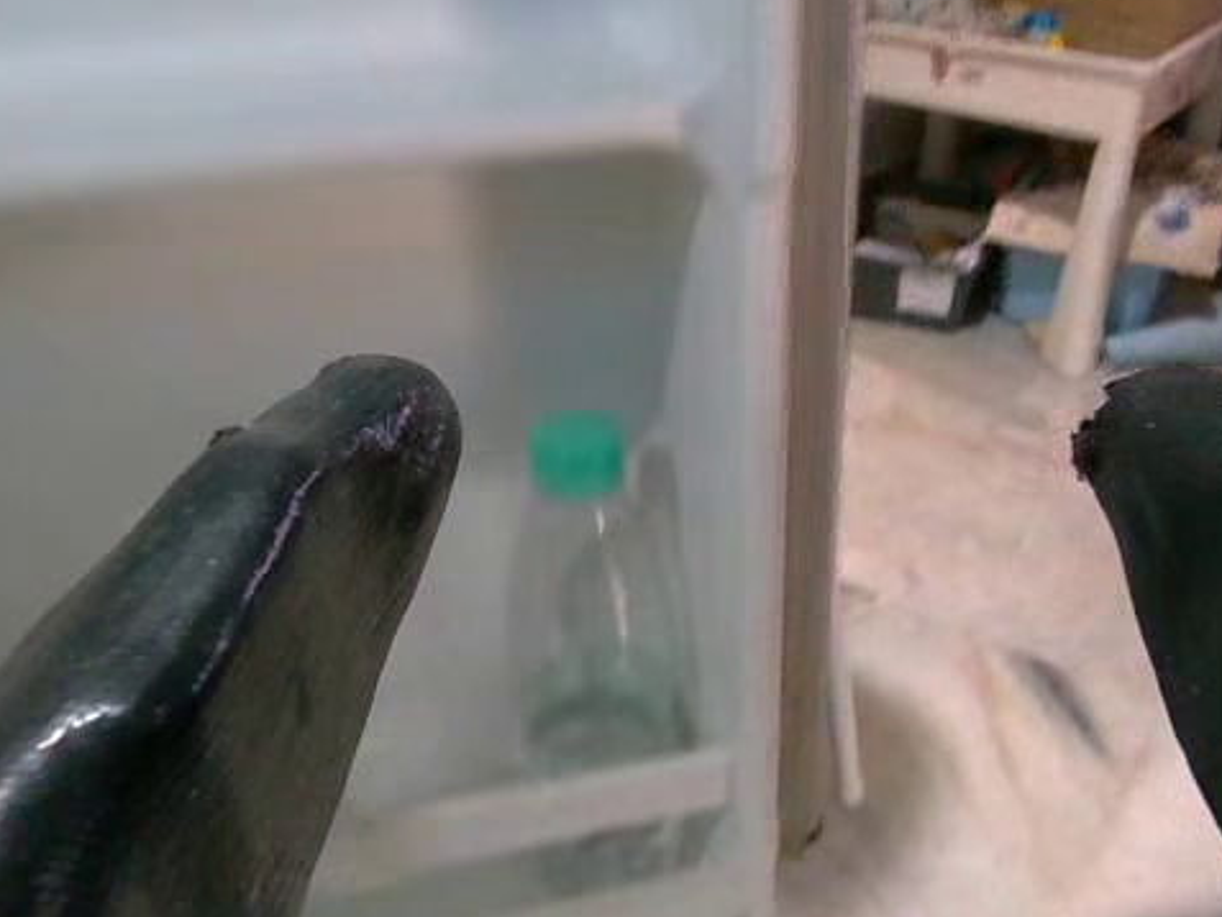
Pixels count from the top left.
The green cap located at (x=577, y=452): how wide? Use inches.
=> 1.2
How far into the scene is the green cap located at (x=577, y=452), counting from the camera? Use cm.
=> 33.6
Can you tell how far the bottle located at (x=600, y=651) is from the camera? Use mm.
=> 369
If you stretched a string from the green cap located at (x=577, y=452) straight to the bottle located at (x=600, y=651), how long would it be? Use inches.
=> 3.2
